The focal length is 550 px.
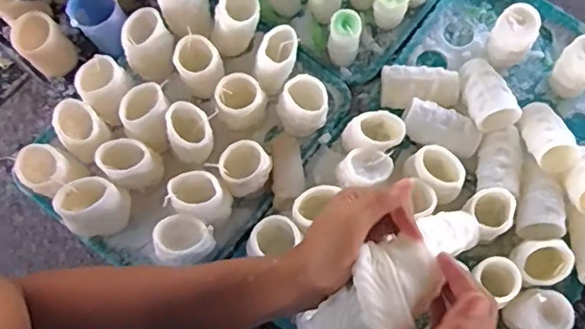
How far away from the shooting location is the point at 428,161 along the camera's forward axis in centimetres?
76.4

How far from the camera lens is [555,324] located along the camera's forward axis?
0.680 m

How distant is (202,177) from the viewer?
2.507ft

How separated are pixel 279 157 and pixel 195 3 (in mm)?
271

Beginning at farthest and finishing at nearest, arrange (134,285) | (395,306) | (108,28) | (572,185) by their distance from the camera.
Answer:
(108,28) > (572,185) > (134,285) > (395,306)

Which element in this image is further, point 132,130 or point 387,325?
point 132,130

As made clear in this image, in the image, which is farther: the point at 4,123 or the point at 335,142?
the point at 4,123

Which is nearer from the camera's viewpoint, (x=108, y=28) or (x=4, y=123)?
(x=108, y=28)

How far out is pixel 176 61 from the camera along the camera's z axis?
817 millimetres

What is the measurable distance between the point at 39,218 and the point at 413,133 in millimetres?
1127

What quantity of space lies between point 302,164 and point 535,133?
349 mm

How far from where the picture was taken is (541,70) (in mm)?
889

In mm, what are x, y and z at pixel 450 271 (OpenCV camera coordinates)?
(125, 84, 427)

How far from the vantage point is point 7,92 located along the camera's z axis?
1.436m

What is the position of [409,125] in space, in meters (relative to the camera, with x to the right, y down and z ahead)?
(0.176, -0.058, 0.819)

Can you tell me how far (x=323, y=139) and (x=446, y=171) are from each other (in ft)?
0.662

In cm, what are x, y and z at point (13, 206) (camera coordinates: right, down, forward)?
(-74.5, 11.3, 154.8)

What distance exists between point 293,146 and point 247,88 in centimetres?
10.8

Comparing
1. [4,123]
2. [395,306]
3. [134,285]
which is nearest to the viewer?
[395,306]

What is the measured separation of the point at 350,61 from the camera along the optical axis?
902 millimetres

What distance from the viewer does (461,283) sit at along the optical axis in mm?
420

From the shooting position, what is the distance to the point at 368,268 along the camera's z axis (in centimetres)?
42.6

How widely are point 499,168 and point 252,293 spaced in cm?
47.9
